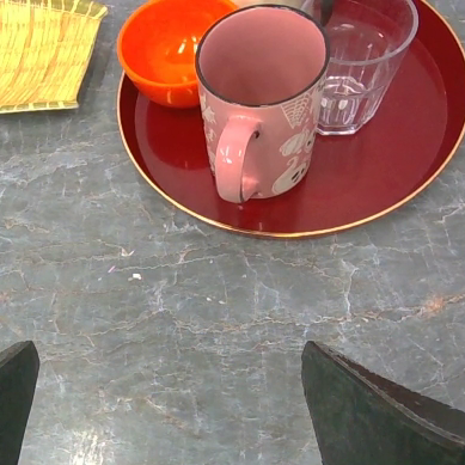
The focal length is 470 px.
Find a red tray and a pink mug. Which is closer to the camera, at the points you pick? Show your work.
Red tray: pixel (369, 172), depth ~ 39.0 cm
Pink mug: pixel (263, 56), depth ~ 33.8 cm
Depths: 33.8 < 39.0
Answer: pink mug
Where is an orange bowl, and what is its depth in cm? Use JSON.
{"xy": [159, 38], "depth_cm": 42.6}
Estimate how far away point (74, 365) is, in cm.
37.3
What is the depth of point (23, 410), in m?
0.137
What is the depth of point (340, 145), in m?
0.404
